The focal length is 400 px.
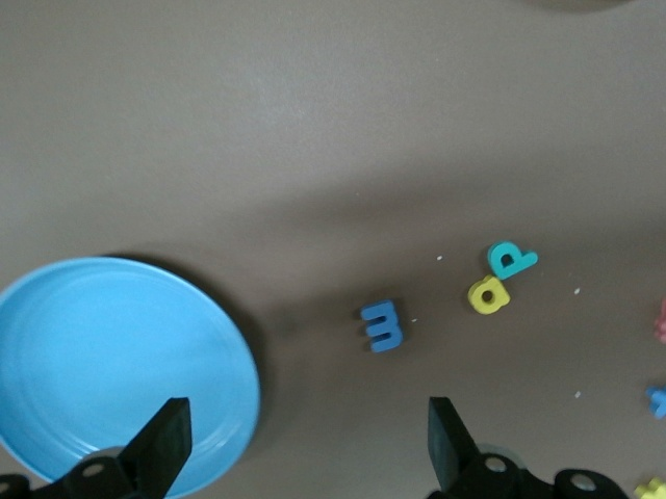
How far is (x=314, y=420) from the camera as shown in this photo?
321mm

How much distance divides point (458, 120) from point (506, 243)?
0.091m

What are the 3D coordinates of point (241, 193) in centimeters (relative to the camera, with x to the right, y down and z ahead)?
(-6.5, -4.1, 27.8)

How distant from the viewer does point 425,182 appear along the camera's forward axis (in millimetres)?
277

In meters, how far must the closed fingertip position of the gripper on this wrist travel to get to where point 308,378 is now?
0.152

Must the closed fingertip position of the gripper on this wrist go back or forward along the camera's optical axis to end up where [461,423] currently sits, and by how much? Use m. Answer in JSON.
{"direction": "back", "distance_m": 0.036}

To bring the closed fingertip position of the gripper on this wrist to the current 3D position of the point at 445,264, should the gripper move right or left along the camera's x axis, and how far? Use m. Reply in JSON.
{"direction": "right", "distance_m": 0.090}

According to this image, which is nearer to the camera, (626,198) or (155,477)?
(155,477)

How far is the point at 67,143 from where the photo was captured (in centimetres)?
26.9

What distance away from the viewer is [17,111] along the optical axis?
26.4cm

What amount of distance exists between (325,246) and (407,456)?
19.0cm

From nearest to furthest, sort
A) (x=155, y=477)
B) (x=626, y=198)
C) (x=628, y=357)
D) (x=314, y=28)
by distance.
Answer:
1. (x=155, y=477)
2. (x=314, y=28)
3. (x=626, y=198)
4. (x=628, y=357)

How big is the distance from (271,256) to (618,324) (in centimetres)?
26.8

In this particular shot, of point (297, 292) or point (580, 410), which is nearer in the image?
point (297, 292)

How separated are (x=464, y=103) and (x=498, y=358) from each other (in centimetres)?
19.0

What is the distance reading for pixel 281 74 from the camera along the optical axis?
26.0cm

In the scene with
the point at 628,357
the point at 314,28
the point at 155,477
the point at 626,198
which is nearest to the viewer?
the point at 155,477

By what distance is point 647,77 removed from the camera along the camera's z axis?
262 mm

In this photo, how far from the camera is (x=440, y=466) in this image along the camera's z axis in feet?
0.430

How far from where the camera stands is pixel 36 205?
0.278 metres

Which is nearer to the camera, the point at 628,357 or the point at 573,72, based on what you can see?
the point at 573,72

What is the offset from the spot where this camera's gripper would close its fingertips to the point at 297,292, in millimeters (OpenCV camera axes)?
(-18, -34, 131)

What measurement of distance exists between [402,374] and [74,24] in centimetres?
32.8

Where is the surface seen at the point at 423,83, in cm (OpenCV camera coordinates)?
(5.7, -11.1, 26.2)

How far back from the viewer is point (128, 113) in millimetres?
265

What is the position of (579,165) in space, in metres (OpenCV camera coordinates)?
(0.167, -0.061, 0.276)

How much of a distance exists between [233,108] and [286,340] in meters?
0.169
